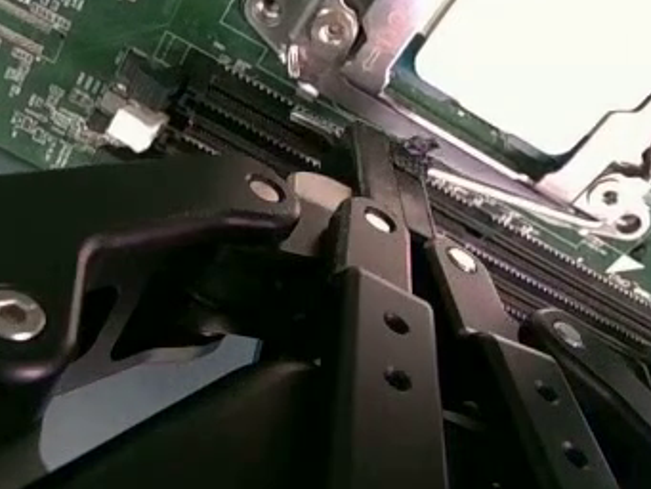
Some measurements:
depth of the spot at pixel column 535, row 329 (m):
0.118
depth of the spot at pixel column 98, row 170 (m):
0.095
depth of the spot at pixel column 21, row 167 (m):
0.175
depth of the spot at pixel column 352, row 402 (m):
0.076
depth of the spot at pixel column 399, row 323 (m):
0.094
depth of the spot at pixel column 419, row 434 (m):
0.077
